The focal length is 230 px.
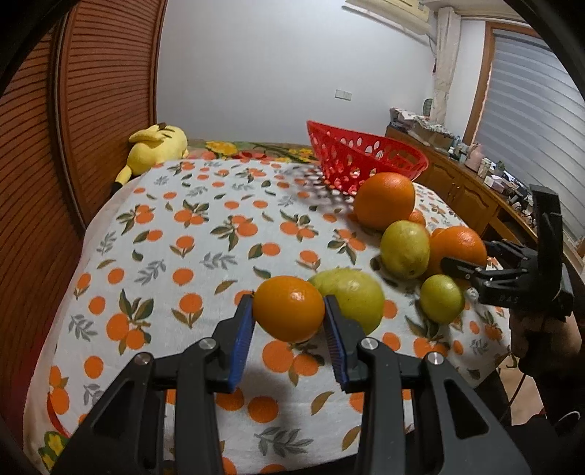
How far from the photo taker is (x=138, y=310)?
157 millimetres

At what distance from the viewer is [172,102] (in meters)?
1.599

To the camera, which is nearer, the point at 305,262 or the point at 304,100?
the point at 305,262

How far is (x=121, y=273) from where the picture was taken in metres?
0.179

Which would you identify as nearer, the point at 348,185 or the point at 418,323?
the point at 418,323

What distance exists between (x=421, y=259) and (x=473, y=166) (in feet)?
6.066

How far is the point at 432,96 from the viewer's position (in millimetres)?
1799

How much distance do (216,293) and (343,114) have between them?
7.561 feet

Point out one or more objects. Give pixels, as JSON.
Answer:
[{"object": "thin dark cable", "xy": [521, 383]}]

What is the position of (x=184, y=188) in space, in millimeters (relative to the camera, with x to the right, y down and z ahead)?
(-165, -84, 316)

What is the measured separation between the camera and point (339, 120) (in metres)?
2.004

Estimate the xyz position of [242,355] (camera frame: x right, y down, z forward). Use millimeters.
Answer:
(-19, 44, 78)

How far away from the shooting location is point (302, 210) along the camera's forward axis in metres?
0.318

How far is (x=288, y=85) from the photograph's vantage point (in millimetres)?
1706

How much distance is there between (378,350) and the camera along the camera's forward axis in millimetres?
68

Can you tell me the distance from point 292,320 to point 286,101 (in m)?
2.195

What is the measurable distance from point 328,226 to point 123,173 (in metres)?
0.860

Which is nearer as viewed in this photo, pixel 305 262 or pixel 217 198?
pixel 305 262
